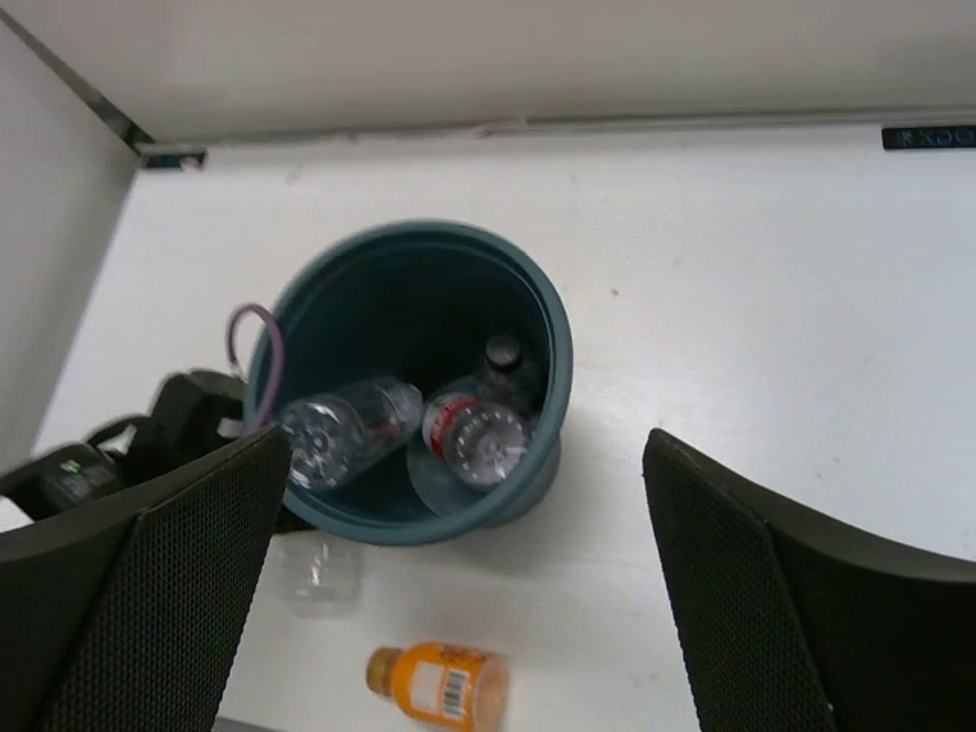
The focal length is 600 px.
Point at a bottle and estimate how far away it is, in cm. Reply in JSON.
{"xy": [452, 687], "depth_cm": 48.5}
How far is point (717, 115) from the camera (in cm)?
69.5
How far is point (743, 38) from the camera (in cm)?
60.5
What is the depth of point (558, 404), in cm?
36.7
